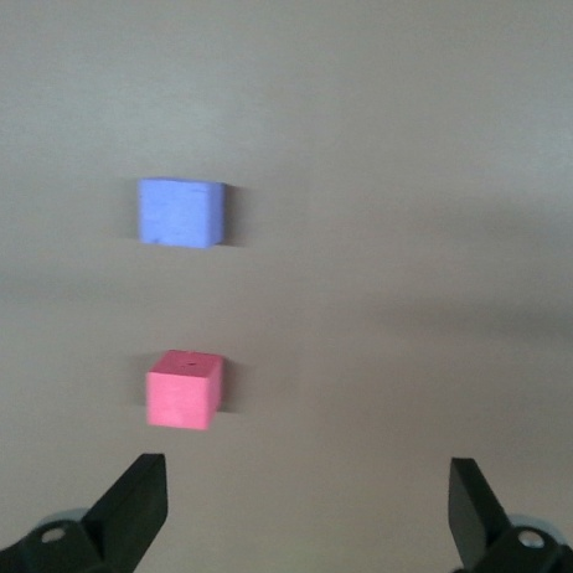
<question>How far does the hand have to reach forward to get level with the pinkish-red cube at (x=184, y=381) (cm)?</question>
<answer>About 31.2 centimetres.</answer>
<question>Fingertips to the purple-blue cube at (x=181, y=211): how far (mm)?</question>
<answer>About 331 millimetres.</answer>
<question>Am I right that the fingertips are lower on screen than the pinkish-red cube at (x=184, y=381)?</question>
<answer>Yes.</answer>
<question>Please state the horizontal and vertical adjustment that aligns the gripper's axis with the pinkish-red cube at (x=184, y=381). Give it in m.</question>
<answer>0.144 metres left, 0.043 metres down.</answer>
